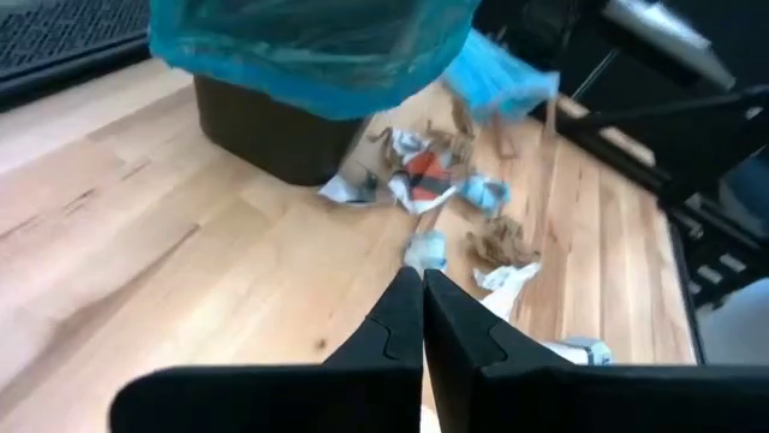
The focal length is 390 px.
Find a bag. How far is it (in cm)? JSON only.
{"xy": [340, 55], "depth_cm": 20.9}
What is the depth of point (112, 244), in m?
0.285
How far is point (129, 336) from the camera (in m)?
0.255
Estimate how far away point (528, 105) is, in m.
0.629
